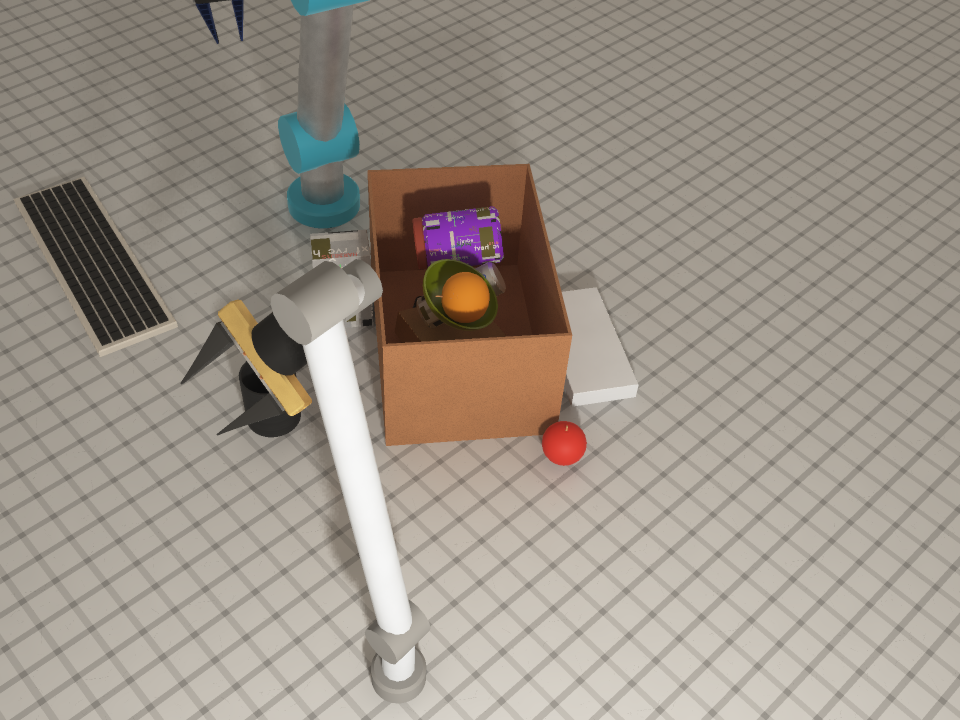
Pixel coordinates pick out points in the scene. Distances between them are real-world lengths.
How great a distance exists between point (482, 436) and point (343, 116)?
61.4cm

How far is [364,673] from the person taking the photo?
135.3 cm

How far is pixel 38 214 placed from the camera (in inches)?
74.01

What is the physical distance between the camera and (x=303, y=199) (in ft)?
6.275

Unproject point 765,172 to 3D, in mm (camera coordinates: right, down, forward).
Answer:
(559, -367, 2085)

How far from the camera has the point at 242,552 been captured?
4.798 ft

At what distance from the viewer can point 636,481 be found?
5.162ft

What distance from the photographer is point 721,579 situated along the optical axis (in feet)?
4.819

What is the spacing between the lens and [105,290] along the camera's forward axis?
69.39 inches

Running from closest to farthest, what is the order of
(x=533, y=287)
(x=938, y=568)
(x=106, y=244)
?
(x=938, y=568) → (x=533, y=287) → (x=106, y=244)

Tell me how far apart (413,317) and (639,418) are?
38.8 cm

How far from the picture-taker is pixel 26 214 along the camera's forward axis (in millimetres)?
1883

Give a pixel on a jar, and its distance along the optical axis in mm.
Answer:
[459, 237], 1607 mm

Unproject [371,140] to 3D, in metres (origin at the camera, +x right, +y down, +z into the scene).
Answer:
(-0.213, -0.432, 2.095)

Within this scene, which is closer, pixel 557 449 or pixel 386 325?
pixel 557 449

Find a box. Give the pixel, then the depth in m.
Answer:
[595,353], 1.699 m

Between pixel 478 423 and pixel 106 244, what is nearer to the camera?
pixel 478 423

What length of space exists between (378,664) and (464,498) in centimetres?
29.8

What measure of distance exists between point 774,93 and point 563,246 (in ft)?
2.293
